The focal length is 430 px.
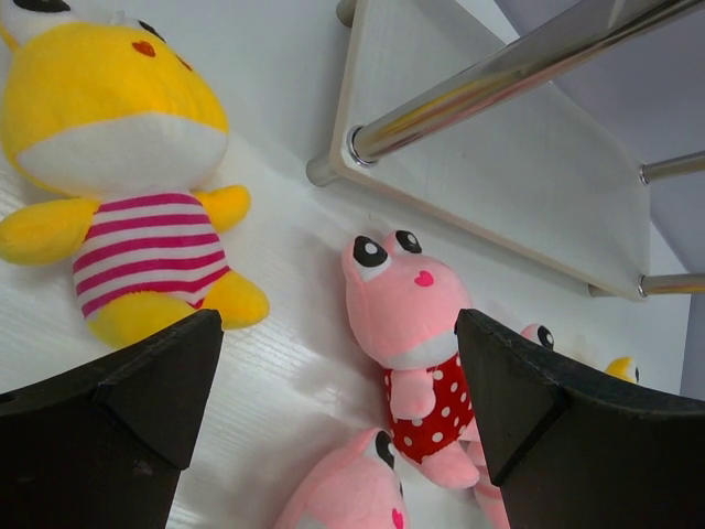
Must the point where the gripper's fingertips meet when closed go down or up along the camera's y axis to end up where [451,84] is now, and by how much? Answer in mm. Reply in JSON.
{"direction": "up", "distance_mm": 118}

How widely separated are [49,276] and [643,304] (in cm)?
80.1

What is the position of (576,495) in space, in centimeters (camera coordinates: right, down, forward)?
(3.8, 3.8, 7.3)

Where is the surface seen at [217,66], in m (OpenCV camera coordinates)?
(-0.103, -0.152, 0.320)

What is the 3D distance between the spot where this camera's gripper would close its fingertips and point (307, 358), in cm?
20.1

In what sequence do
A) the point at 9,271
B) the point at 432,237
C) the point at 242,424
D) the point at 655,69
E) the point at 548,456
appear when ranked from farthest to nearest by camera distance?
1. the point at 655,69
2. the point at 432,237
3. the point at 242,424
4. the point at 9,271
5. the point at 548,456

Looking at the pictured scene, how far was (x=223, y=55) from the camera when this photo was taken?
1.059 feet

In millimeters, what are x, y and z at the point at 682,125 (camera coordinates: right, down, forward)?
(452, -202, 589)

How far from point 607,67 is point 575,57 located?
47.7cm

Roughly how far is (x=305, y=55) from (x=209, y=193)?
0.172 meters

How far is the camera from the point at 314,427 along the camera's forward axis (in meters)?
0.338

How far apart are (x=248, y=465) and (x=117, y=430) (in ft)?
0.803

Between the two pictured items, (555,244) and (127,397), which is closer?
(127,397)

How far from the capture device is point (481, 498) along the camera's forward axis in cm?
41.3

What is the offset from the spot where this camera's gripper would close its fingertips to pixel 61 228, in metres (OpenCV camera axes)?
(-0.130, -0.036, 0.047)

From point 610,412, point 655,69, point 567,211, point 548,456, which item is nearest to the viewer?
point 610,412

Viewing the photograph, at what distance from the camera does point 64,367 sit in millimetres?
249

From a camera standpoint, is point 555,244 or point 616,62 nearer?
point 555,244

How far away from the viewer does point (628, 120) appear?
61.2cm

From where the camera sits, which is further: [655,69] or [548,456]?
[655,69]

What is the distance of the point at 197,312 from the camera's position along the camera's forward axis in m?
0.138

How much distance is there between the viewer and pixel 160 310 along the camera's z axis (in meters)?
0.207

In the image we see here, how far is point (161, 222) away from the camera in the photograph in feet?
0.738

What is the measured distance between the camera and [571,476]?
74mm

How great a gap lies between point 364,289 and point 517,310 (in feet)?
0.878

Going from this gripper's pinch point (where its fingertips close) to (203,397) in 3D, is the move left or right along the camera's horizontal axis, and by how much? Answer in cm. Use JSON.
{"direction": "left", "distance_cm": 4.1}

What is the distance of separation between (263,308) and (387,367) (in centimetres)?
11.5
